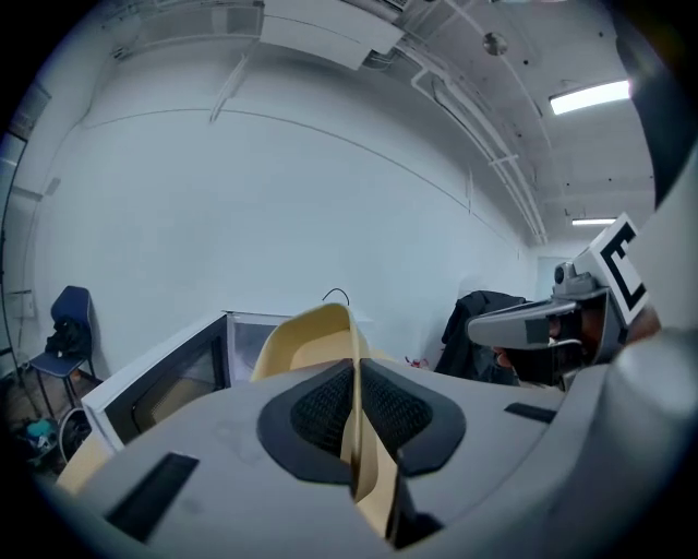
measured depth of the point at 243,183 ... 760 mm.
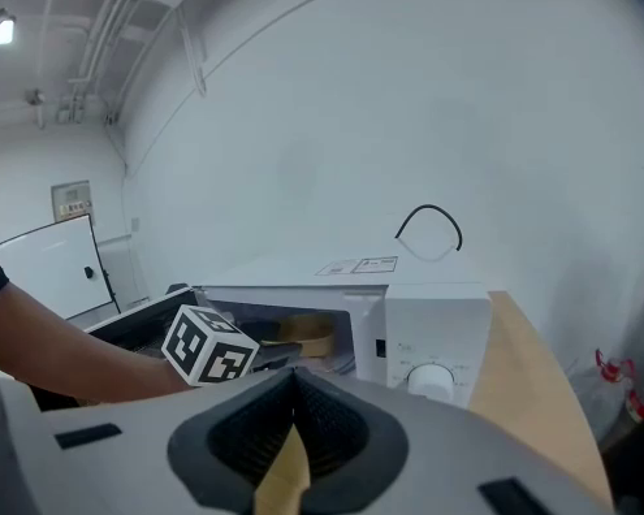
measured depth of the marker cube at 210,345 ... 161 mm.
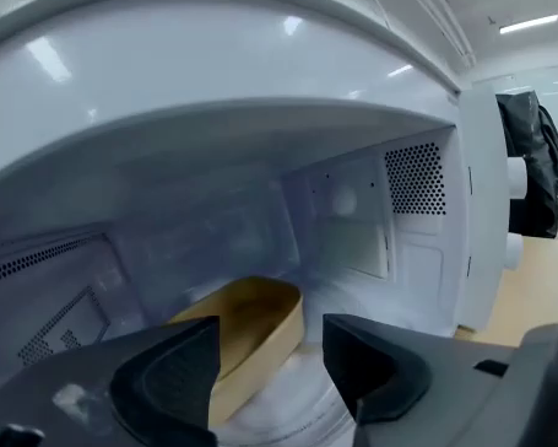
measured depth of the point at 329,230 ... 242 mm.
